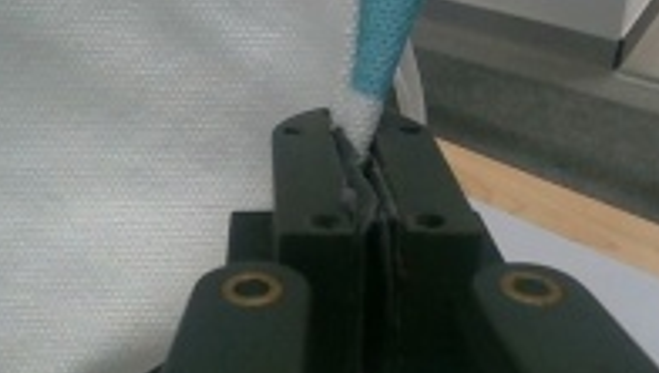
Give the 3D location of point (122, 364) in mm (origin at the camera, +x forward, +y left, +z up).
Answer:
(135, 38, -33)

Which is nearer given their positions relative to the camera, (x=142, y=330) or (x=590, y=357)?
(x=590, y=357)

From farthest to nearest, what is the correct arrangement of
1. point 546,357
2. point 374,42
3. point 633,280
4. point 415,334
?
point 633,280, point 374,42, point 415,334, point 546,357

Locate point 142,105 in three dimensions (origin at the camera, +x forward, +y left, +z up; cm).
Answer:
(13.8, 3.6, 1.6)

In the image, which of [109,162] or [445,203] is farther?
[109,162]

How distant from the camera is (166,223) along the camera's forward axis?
0.454ft

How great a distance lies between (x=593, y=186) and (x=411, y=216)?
4.698 ft

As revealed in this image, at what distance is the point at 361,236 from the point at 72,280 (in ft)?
0.247

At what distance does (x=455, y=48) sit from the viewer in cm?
181.5

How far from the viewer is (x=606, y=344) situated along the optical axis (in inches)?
2.61

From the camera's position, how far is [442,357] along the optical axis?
0.086m

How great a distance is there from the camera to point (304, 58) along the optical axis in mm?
132

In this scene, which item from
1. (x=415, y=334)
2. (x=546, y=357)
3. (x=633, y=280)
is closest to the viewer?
(x=546, y=357)

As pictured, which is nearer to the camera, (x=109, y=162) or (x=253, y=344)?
(x=253, y=344)

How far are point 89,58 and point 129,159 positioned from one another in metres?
0.021

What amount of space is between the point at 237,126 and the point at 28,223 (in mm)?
45

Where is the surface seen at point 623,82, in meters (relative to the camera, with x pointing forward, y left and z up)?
(1.688, -0.666, 0.239)

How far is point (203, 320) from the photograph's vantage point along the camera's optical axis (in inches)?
2.65

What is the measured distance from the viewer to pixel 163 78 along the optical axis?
0.448ft

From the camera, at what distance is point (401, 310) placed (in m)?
0.084

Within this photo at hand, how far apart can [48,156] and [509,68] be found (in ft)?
5.580

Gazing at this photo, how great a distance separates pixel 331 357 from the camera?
84 mm

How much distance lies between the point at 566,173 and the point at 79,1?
142.5cm
